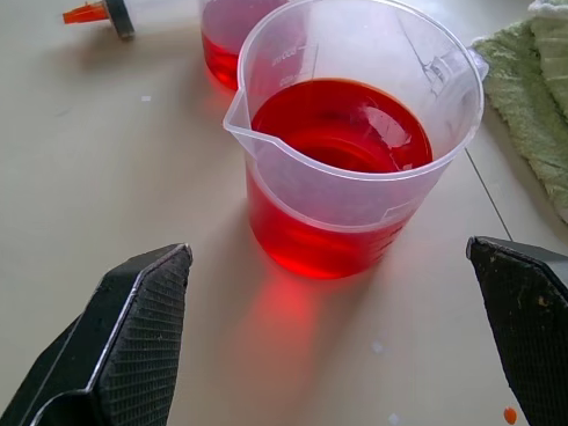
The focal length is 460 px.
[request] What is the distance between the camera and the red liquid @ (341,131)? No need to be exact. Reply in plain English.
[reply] 24 cm.
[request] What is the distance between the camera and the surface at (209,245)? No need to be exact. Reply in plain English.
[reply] 26 cm.
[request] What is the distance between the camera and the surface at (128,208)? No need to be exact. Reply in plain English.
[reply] 26 cm.
